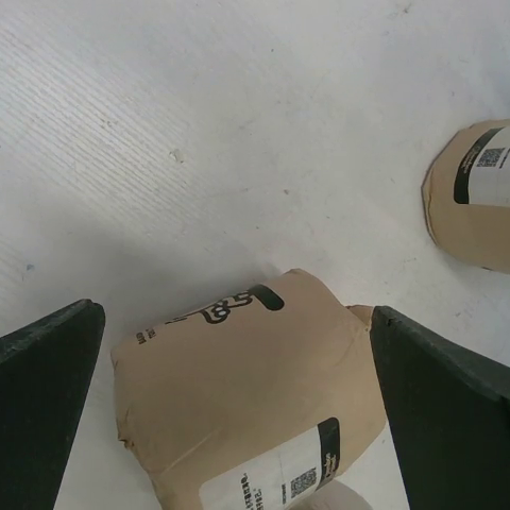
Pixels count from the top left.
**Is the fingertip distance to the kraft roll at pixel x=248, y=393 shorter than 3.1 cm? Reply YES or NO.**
NO.

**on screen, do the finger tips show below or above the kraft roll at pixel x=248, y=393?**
Above.

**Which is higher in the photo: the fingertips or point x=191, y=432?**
The fingertips.

